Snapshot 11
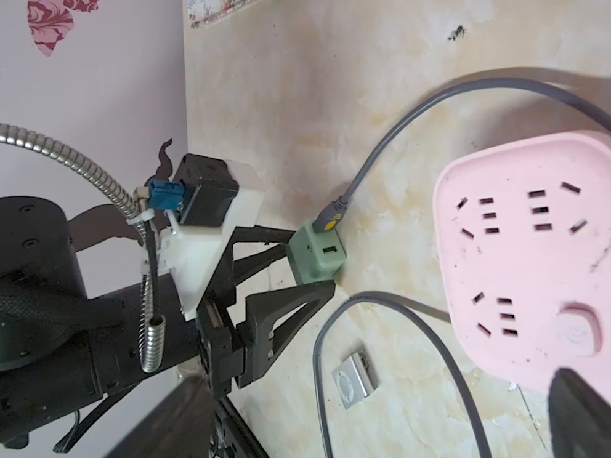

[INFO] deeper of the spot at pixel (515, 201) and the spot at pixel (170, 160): spot at pixel (170, 160)
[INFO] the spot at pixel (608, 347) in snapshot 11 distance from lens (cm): 14.0
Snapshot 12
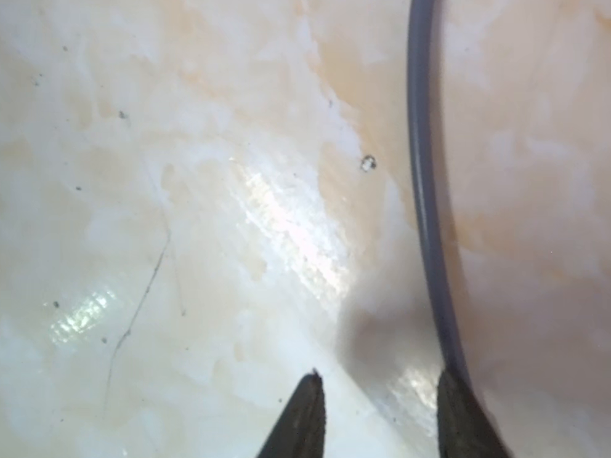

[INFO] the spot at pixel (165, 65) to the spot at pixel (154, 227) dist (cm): 4.0
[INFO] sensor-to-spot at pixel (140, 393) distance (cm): 13.7
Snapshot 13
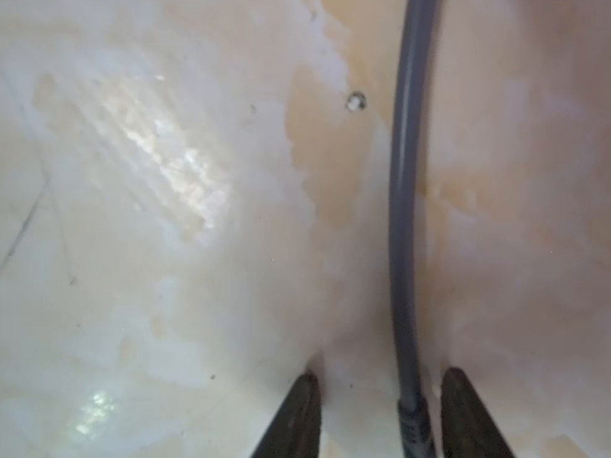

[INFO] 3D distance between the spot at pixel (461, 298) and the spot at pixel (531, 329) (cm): 1.9
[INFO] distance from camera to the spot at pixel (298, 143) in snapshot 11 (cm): 37.8
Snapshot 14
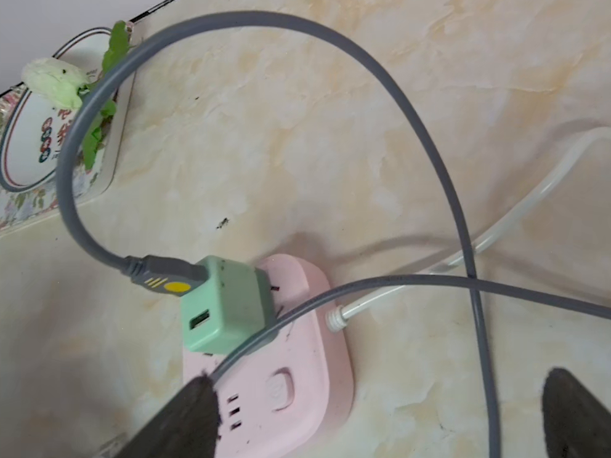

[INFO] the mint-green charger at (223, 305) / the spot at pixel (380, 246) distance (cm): 9.6
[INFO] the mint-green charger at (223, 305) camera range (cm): 22.3
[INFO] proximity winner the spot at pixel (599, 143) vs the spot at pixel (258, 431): spot at pixel (599, 143)
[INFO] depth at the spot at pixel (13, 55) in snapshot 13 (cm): 7.5
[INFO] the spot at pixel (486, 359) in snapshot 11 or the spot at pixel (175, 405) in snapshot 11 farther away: spot at pixel (486, 359) in snapshot 11
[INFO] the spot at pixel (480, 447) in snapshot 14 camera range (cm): 20.1
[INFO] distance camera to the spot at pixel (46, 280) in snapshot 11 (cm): 24.1
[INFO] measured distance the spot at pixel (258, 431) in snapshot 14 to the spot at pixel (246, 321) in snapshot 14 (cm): 5.6
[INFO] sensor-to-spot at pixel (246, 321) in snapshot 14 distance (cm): 23.1
